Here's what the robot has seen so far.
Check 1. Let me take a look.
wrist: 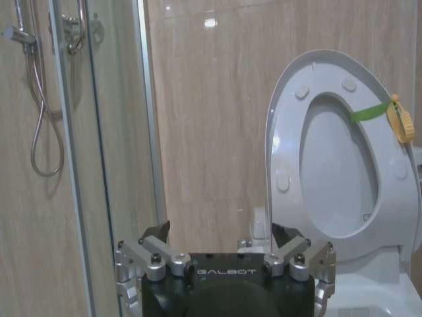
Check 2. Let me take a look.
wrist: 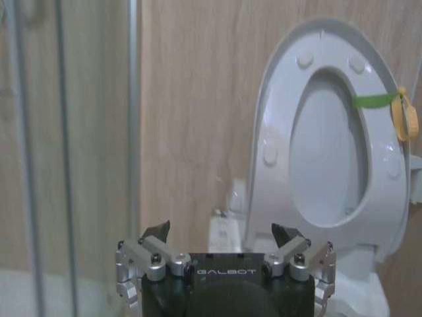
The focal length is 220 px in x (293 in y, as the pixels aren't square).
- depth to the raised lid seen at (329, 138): 0.584 meters
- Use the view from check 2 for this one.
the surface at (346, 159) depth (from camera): 0.581 meters
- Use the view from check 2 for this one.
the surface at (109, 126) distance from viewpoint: 0.685 meters
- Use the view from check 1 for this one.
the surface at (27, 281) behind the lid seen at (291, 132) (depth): 0.413 meters
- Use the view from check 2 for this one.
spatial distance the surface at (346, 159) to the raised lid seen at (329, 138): 0.061 meters
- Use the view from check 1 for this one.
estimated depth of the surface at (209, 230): 0.918 meters
